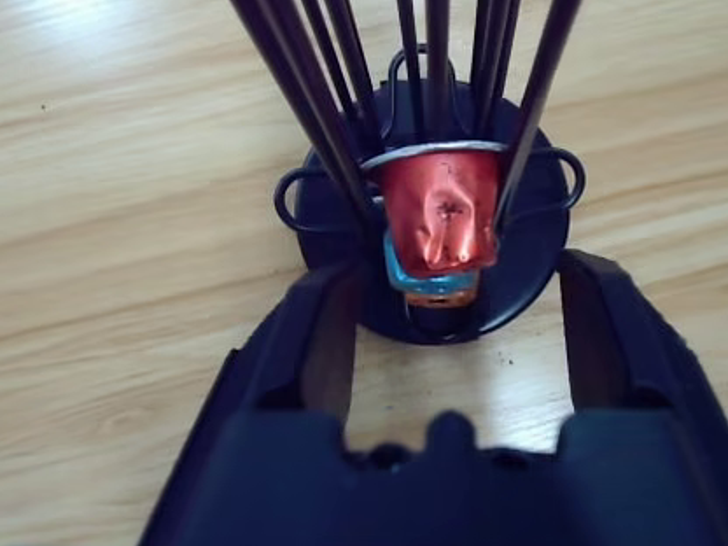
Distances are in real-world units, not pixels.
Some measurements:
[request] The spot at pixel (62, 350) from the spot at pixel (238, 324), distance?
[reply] about 7.0 cm
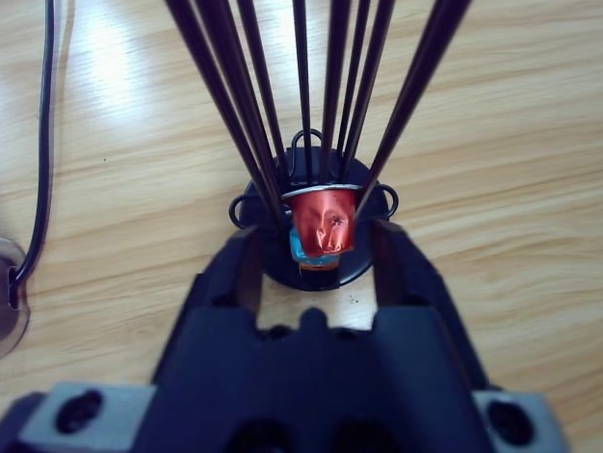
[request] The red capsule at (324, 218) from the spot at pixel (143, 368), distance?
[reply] about 17.5 cm
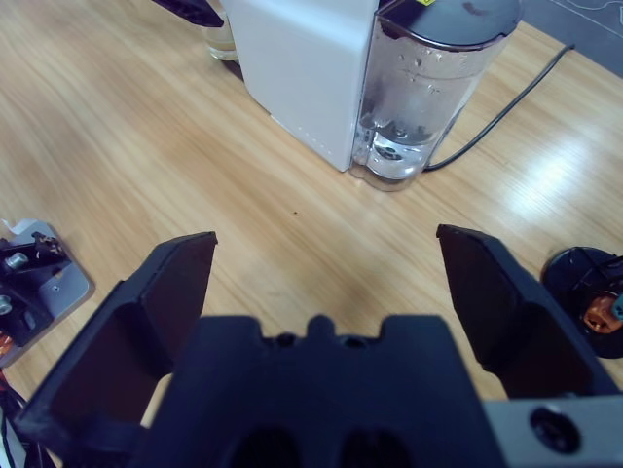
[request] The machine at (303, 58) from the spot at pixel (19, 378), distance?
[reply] about 38.2 cm
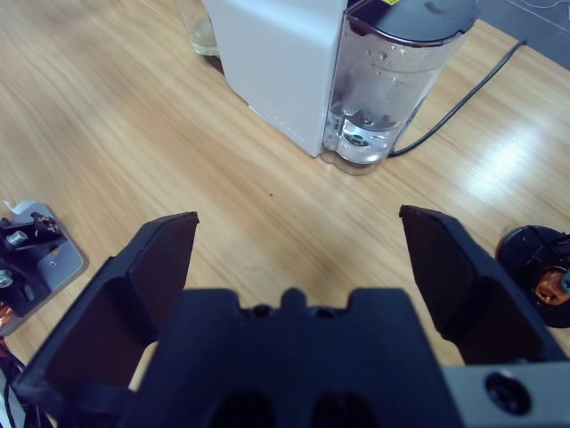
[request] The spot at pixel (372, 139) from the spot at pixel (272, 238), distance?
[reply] about 14.9 cm
